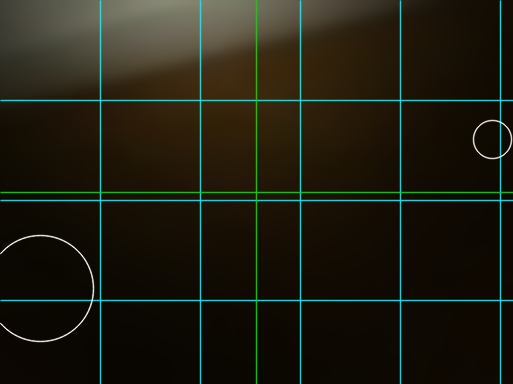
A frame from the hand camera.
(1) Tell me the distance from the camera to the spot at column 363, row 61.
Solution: 52.6 cm
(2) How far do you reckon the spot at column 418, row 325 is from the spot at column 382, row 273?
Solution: 3.4 cm
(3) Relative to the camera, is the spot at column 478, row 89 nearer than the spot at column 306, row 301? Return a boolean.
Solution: false
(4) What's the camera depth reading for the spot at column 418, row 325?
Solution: 44.9 cm
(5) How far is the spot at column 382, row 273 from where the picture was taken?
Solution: 45.8 cm
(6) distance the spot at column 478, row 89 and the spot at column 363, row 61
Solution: 7.4 cm
